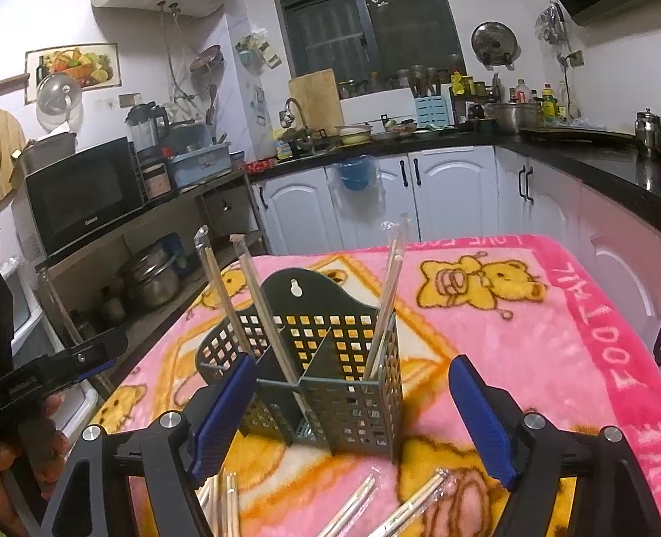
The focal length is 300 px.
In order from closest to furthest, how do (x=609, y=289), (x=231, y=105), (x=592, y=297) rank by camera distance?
(x=592, y=297) → (x=609, y=289) → (x=231, y=105)

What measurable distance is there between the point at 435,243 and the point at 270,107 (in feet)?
5.838

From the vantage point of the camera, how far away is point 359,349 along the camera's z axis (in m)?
0.275

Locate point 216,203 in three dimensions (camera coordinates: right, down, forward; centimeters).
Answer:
(-67.7, -38.4, 167.8)

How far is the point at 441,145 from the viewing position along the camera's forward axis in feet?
4.035

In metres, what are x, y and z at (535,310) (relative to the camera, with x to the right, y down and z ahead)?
(0.284, 0.056, 0.349)

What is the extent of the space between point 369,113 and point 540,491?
6.519 ft

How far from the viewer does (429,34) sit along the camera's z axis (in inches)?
56.73

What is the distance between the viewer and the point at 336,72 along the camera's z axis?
70.67 inches

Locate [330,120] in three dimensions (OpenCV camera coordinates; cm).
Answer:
(-1.1, -95.4, 178.5)

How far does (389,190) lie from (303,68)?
1247 mm

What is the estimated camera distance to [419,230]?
145.4 centimetres

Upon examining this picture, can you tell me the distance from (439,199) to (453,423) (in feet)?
4.138

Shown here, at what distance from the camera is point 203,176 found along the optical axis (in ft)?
4.334

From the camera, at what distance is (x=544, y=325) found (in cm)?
31.9

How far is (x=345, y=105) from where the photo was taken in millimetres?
1762

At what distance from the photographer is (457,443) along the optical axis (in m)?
0.222

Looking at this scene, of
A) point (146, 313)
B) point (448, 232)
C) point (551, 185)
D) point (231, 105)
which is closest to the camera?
point (551, 185)

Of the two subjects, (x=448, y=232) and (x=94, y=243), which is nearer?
(x=94, y=243)

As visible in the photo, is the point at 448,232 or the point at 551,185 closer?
the point at 551,185

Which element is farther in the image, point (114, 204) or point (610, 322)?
point (114, 204)

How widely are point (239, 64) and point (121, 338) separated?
2.022 metres

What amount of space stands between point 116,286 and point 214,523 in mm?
1134
